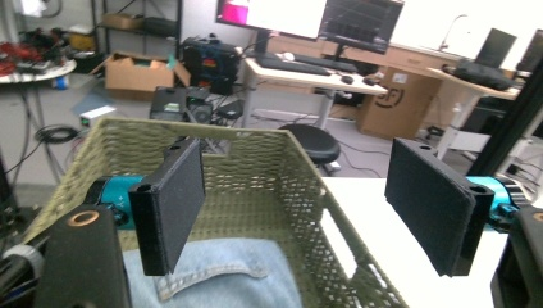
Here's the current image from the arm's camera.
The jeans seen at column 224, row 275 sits 31.2 centimetres from the camera.
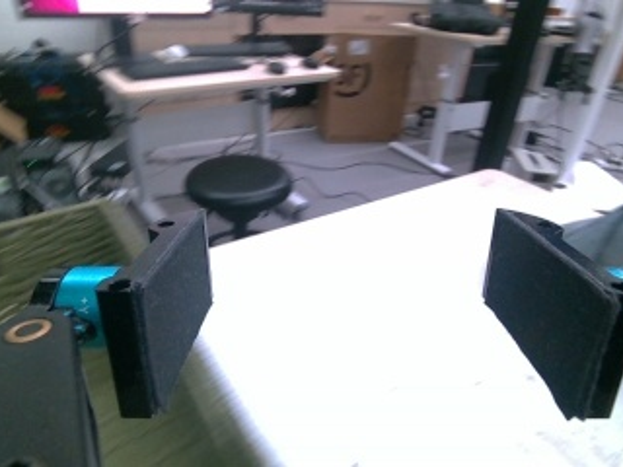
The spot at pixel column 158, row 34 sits 221.5 centimetres from the camera.
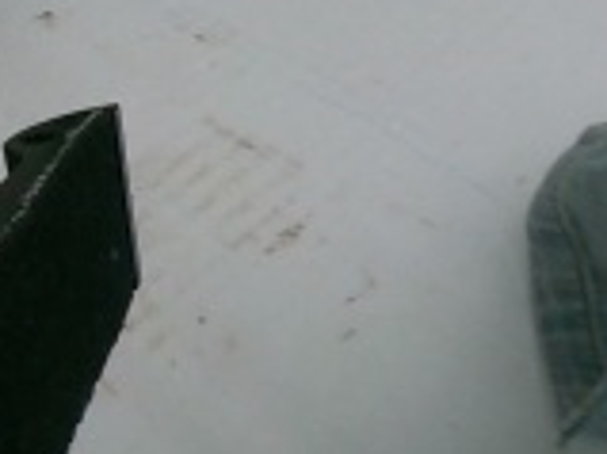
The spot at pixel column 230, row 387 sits 23.8 centimetres from the camera.
